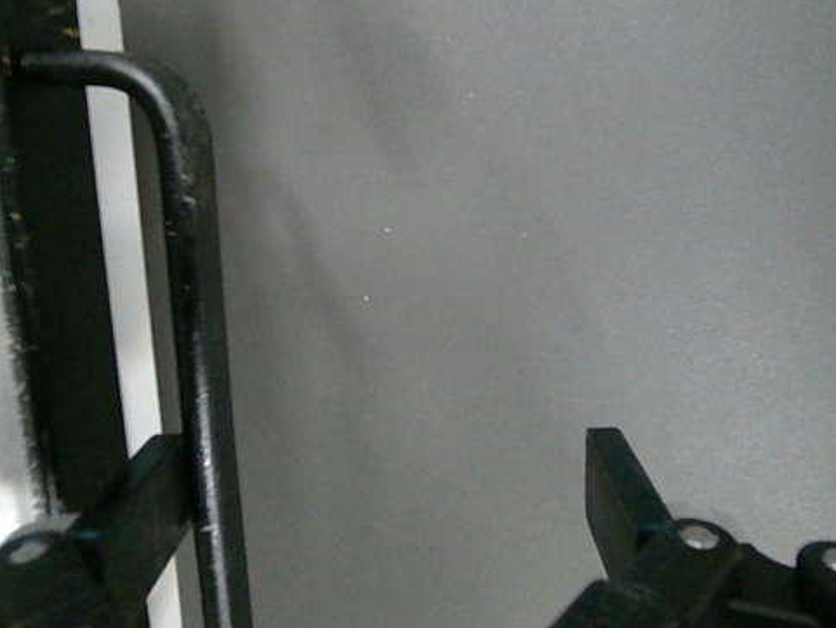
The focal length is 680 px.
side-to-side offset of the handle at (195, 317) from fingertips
That's 36 mm left.

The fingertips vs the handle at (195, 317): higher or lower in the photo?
The fingertips are lower in the photo.

